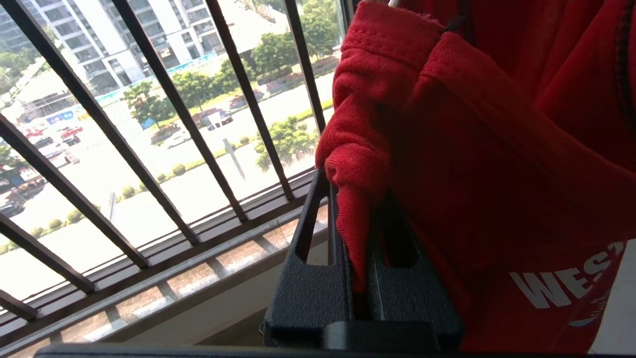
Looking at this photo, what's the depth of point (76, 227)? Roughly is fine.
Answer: 0.68 m
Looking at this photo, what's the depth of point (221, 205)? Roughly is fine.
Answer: 0.81 m
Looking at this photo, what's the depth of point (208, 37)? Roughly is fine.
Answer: 0.57 m
